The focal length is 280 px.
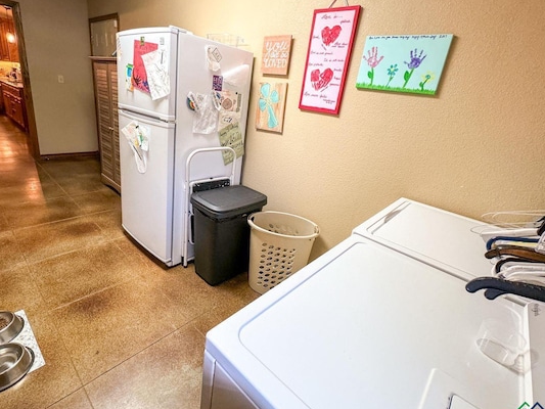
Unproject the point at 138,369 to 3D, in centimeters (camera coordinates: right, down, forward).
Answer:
(-65, 79, 133)

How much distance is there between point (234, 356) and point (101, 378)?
1136mm

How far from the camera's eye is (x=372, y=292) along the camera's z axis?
2.48 feet

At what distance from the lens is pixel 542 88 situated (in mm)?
1153

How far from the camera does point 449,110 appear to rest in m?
1.35

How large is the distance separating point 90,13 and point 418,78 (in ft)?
14.5

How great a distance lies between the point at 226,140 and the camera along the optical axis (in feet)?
6.59

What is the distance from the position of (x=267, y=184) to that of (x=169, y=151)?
77 cm

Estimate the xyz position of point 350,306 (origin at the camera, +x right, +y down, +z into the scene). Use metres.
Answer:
(0.18, 0.24, 0.70)

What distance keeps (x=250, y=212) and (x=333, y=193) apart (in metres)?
0.56

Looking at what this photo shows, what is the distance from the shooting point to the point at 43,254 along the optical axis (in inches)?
77.0

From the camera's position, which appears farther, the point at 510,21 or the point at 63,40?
the point at 63,40

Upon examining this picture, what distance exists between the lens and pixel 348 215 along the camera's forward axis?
1.77m

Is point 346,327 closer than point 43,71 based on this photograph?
Yes

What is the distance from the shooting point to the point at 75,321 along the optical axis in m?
1.50

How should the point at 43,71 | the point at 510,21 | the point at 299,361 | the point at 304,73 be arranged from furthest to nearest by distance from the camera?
the point at 43,71 > the point at 304,73 > the point at 510,21 > the point at 299,361

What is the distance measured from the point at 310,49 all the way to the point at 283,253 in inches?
49.7

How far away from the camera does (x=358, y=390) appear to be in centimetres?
52

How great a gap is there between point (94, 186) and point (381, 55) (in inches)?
132

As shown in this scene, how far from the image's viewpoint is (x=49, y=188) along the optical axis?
2.98 m

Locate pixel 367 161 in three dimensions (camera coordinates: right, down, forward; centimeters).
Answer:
(54, -25, 162)

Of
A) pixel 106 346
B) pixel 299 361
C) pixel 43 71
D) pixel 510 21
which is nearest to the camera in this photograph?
pixel 299 361
